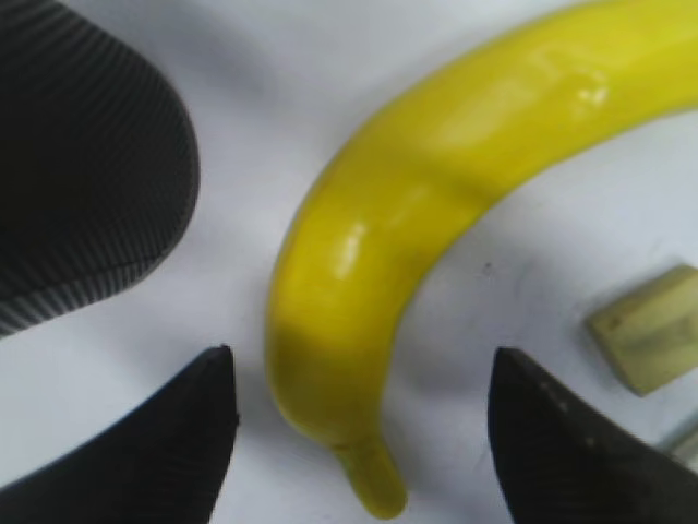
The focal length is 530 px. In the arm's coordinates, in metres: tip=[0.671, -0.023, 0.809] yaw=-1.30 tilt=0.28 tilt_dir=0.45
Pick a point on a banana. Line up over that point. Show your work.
Banana: pixel (600, 68)
Where the gripper would land: (362, 352)
Error right in the image ≈ 0.057 m
Error up in the image ≈ 0.074 m
Image right, in the arm's axes = (cos(yaw), sin(yaw)) = (cos(-1.30), sin(-1.30)) = (0.267, -0.964)
Image up, in the arm's axes = (-sin(yaw), cos(yaw)) = (0.964, 0.267)
Move = error right · image right + error up · image up = 0.057 · (0.267, -0.964) + 0.074 · (0.964, 0.267) = (0.087, -0.035) m
Goal = tip + move = (0.671, -0.023) + (0.087, -0.035) = (0.758, -0.058) m
Distance to move = √(0.087² + (-0.035)²) = 0.094 m
Lined up before moving (within 0.02 m)? 0.094 ≥ 0.02, so no
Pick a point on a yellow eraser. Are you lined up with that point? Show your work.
Yellow eraser: pixel (646, 332)
Where the gripper would land: (362, 352)
Error right in the image ≈ 0.077 m
Error up in the image ≈ 0.005 m
Image right, in the arm's axes = (cos(yaw), sin(yaw)) = (cos(-1.30), sin(-1.30)) = (0.267, -0.964)
Image up, in the arm's axes = (-sin(yaw), cos(yaw)) = (0.964, 0.267)
Move = error right · image right + error up · image up = 0.077 · (0.267, -0.964) + 0.005 · (0.964, 0.267) = (0.025, -0.073) m
Goal = tip + move = (0.671, -0.023) + (0.025, -0.073) = (0.696, -0.096) m
Distance to move = √(0.025² + (-0.073)²) = 0.077 m
Lined up (within 0.02 m)? 0.077 ≥ 0.02, so no
